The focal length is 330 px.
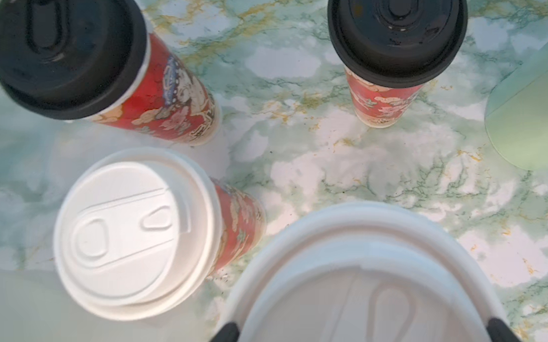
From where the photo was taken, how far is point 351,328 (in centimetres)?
8.3

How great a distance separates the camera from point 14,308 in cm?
40.9

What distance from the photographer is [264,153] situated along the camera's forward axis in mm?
377

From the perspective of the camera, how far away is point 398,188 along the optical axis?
13.45 inches

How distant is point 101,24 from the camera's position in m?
0.223

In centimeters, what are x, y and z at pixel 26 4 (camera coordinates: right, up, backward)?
(-14.1, 9.3, -23.1)

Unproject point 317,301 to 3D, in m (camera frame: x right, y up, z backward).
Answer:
(0.012, -0.031, -0.086)

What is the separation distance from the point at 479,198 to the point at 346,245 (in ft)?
1.015

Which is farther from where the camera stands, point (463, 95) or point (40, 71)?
point (463, 95)

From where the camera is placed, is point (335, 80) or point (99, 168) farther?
point (335, 80)

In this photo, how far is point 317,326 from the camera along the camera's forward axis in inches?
3.37

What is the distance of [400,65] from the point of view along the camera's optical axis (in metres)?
0.189

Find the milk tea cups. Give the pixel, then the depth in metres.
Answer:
(174, 102), 0.289 metres

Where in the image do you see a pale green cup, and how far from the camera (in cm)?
[541,127], 23.7 cm

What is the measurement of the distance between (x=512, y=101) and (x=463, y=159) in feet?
0.269

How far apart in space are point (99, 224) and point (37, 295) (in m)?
0.258

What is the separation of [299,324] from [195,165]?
143 millimetres

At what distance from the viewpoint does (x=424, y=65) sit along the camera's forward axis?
19.1 cm

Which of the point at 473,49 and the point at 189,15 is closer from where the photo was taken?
the point at 473,49
